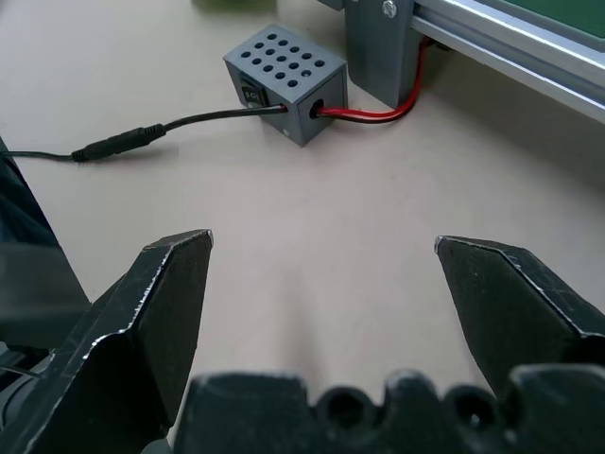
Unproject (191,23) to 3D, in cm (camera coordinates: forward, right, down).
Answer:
(29.1, -8.3, -15.9)

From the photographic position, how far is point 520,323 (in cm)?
6.9

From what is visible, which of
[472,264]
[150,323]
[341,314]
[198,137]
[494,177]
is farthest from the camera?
[198,137]

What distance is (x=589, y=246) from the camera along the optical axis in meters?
0.158

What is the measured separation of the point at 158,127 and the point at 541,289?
20.4 centimetres

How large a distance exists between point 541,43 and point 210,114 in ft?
0.506

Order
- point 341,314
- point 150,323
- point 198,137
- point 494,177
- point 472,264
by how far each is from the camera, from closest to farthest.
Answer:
point 150,323, point 472,264, point 341,314, point 494,177, point 198,137

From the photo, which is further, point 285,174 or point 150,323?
point 285,174

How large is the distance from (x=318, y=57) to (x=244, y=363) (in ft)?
0.520

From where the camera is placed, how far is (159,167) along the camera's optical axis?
0.719ft

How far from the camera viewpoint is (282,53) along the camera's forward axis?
20.6cm

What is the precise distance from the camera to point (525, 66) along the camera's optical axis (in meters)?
0.148

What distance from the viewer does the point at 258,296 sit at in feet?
0.549

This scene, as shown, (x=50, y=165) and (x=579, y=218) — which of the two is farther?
(x=50, y=165)

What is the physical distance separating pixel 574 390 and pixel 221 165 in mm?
192

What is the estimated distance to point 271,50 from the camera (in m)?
0.210

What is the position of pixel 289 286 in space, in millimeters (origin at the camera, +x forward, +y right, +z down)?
(169, -3, 27)

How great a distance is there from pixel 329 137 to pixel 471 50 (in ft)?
0.271

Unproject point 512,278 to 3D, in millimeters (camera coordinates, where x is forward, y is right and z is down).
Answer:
(70, 41, 10)

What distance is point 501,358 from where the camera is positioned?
7.5 centimetres

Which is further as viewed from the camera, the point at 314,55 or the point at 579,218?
the point at 314,55

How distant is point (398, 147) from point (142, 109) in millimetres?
167

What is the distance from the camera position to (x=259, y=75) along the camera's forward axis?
0.658 ft
